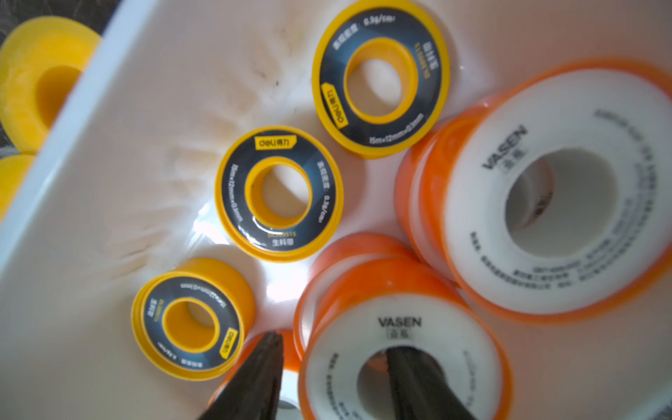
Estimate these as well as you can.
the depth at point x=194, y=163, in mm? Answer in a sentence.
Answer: It's roughly 99 millimetres from the lens.
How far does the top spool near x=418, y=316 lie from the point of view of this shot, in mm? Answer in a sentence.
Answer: The camera is 76 millimetres from the top spool near x=418, y=316.
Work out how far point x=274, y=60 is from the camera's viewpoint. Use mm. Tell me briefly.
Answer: Around 95 millimetres.
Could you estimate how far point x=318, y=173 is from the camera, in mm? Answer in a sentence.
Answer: I'd estimate 100 millimetres.
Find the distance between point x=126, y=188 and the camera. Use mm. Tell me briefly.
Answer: Estimated at 77 millimetres.
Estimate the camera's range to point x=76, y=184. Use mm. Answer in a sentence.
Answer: That's 62 millimetres.
